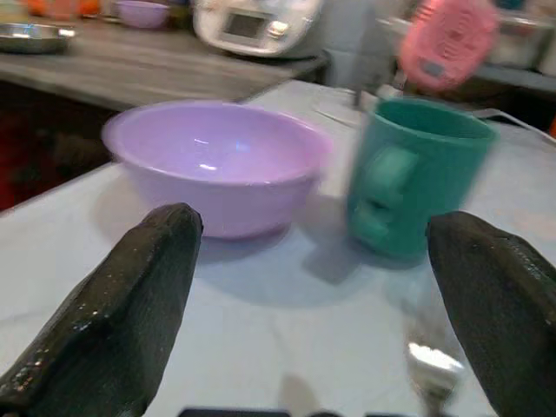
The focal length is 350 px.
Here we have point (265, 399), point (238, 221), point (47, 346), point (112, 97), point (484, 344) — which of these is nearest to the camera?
point (47, 346)

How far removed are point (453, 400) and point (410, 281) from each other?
0.076 meters

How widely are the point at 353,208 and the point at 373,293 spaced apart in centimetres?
5.2

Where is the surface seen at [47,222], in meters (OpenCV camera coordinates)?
(-0.150, 0.013, 0.230)

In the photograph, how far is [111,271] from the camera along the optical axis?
0.064 m

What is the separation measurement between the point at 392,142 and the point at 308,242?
0.093 m

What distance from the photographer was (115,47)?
74.3 cm

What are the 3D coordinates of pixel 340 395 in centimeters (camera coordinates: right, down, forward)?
(2.9, 8.4, 15.3)

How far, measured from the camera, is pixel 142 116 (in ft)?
0.795

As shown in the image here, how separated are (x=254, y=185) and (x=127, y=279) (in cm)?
11.5

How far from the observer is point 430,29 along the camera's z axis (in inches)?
20.57

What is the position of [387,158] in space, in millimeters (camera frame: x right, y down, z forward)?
(58, -23, 182)

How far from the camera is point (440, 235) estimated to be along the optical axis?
9.3 centimetres

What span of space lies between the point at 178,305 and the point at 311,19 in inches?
30.23

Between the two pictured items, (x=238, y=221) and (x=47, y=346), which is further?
(x=238, y=221)

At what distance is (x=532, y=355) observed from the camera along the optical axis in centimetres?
6.1

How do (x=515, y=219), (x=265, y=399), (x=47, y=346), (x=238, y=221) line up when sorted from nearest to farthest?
(x=47, y=346)
(x=265, y=399)
(x=238, y=221)
(x=515, y=219)

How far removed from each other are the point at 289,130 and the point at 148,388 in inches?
8.84

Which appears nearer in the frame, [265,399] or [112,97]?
[265,399]

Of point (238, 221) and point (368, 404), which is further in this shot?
point (238, 221)

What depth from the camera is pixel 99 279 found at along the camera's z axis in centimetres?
6.2

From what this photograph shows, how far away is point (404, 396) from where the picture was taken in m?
0.155

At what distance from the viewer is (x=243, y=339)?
17.2 centimetres
